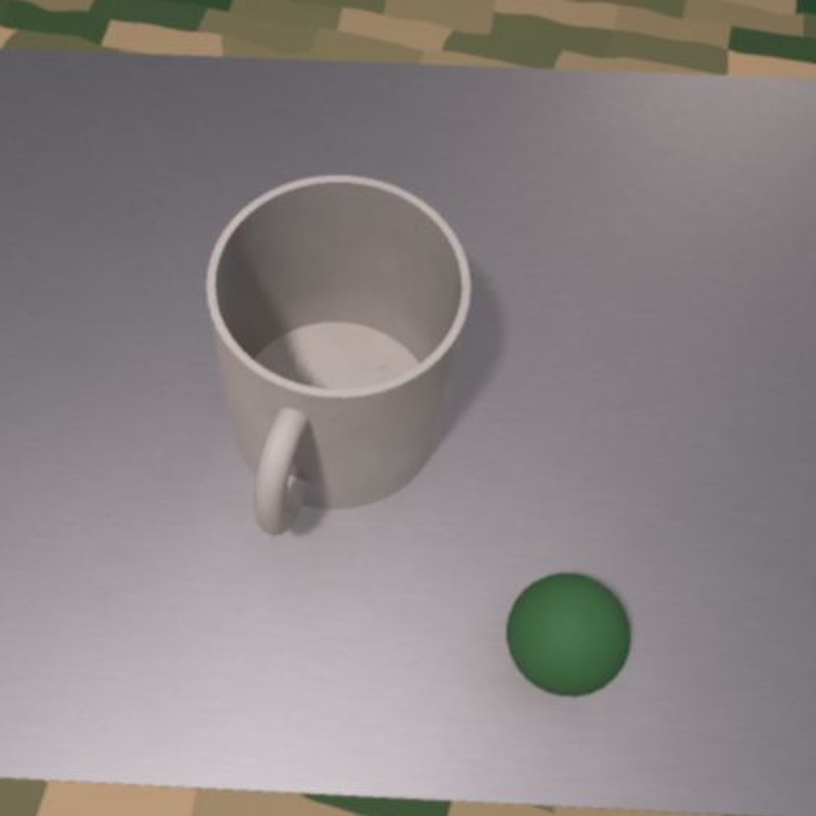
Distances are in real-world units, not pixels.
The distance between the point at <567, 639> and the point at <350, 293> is 15.2 cm.
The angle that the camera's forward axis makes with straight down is 27°.
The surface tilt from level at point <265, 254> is 90°.
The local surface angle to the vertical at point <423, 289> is 0°.
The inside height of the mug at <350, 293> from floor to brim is 8.6 cm.
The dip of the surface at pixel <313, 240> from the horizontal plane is 90°.
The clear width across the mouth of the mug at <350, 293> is 7.6 cm.
